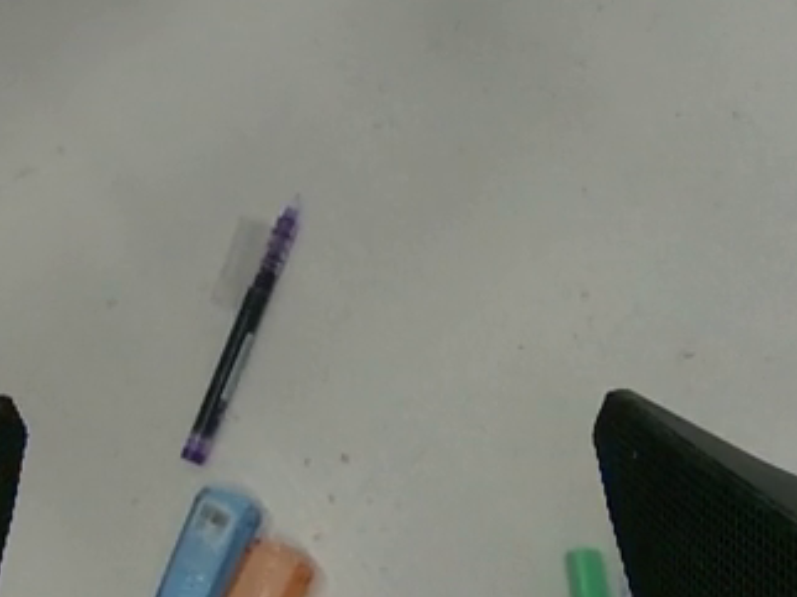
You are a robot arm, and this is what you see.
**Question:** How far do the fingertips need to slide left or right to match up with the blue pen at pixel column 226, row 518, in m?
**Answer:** 0.035 m to the left, more or less.

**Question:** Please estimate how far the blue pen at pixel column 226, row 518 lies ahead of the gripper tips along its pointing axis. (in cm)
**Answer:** 8.7 cm forward.

